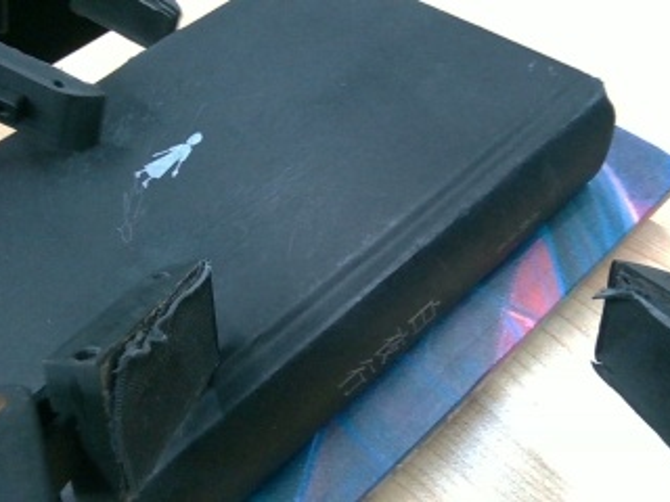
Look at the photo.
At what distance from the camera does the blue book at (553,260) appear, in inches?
approximately 5.4 inches
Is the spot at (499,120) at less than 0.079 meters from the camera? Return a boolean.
false
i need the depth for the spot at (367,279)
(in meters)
approximately 0.108 meters
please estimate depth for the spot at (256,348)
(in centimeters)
approximately 10.5 centimeters
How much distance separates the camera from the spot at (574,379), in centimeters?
approximately 14.5 centimeters
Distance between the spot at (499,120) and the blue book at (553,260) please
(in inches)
approximately 1.9 inches
